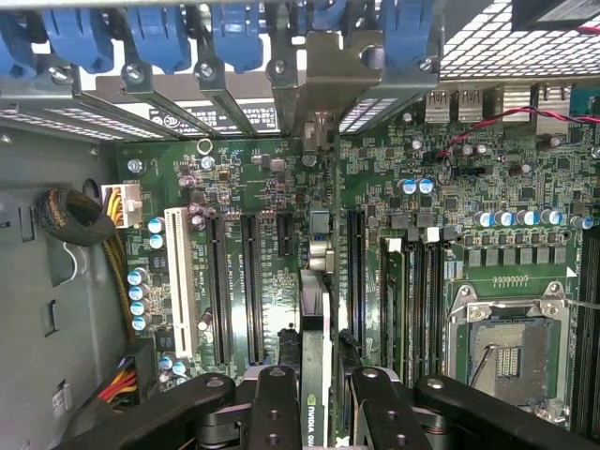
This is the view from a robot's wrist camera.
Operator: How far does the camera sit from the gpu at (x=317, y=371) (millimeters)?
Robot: About 137 mm.
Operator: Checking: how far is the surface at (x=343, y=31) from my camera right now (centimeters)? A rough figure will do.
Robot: About 10 cm.
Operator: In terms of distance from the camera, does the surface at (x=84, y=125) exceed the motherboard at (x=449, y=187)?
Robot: No.
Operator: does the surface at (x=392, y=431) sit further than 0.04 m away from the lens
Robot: Yes.
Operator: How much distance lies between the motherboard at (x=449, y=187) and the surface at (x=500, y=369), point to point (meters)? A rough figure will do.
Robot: About 0.12 m.
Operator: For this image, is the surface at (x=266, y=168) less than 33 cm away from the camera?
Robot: Yes.
